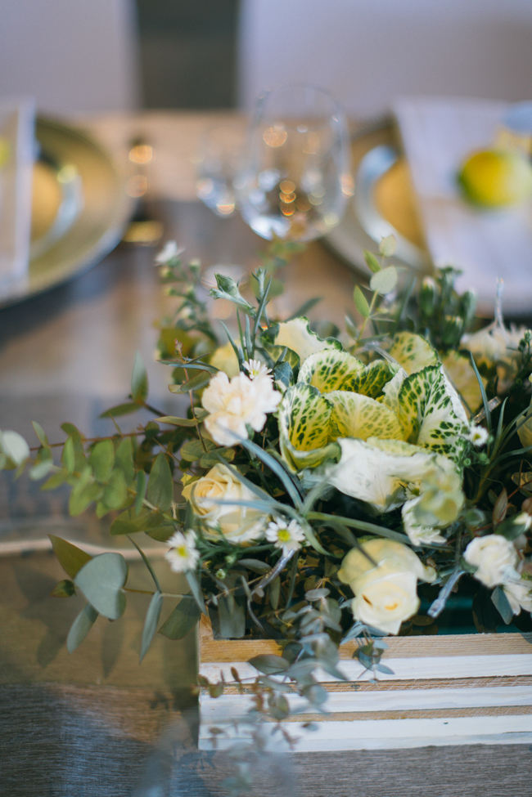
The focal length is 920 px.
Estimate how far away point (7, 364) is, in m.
0.837
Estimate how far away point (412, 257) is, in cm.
89.1
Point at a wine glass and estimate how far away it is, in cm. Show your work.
Pixel: (295, 165)
Endpoints: (286, 239), (304, 85)
Apparent size = √((304 − 286)² + (239 − 85)²) = 155 px
Physical size ≈ 14.9 cm
Depth = focal length × physical size ÷ apparent size = 920 × 14.9 ÷ 155 = 88.4 cm
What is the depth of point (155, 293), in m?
0.892
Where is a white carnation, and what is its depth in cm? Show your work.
Pixel: (237, 405)
Endpoints: (205, 427), (272, 382)
Apparent size = √((272 − 205)² + (427 − 382)²) = 81 px
Physical size ≈ 4.4 cm
Depth = focal length × physical size ÷ apparent size = 920 × 4.4 ÷ 81 = 50.0 cm
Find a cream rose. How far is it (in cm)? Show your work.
Pixel: (384, 582)
Endpoints: (376, 537), (392, 633)
Apparent size = √((392 − 376)² + (633 − 537)²) = 97 px
Physical size ≈ 5.5 cm
Depth = focal length × physical size ÷ apparent size = 920 × 5.5 ÷ 97 = 52.2 cm
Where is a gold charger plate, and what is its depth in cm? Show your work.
Pixel: (379, 201)
Endpoints: (367, 273), (377, 121)
Apparent size = √((377 − 367)² + (273 − 121)²) = 152 px
Physical size ≈ 15.8 cm
Depth = focal length × physical size ÷ apparent size = 920 × 15.8 ÷ 152 = 95.6 cm
